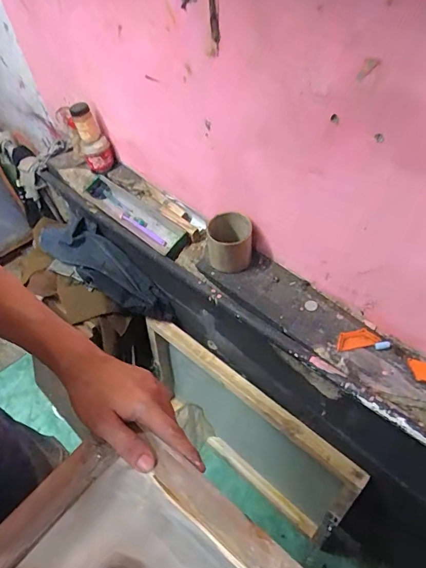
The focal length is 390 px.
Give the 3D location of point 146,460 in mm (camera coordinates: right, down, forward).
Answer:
(-64, 169, 377)

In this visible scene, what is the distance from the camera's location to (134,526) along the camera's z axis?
384mm

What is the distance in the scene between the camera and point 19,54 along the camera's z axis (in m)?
1.203

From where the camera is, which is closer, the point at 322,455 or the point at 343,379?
the point at 343,379

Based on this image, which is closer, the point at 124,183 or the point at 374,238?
the point at 374,238

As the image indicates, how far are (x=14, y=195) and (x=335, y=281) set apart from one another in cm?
191.7

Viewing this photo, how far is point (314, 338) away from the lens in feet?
2.290

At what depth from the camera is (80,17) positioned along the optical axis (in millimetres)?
859

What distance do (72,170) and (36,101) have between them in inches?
14.92

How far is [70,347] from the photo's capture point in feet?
1.344

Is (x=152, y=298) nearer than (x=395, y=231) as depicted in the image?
No

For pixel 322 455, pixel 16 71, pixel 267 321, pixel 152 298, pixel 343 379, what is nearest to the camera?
pixel 343 379

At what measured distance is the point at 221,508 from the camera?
1.169ft

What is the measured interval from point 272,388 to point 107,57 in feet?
2.727

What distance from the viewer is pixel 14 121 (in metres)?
1.614

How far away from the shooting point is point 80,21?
0.871m

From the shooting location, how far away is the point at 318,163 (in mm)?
567

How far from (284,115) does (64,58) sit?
2.488ft

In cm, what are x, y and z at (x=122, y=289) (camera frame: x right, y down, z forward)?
(-24.2, 1.6, 105.2)

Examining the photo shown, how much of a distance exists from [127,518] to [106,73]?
90.4cm

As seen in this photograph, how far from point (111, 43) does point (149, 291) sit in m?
0.582

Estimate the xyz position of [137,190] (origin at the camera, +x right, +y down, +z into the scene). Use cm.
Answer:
(-20.3, -25.3, 106.4)

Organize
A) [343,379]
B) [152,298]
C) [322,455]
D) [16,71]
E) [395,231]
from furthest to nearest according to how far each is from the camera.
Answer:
[16,71]
[152,298]
[322,455]
[343,379]
[395,231]
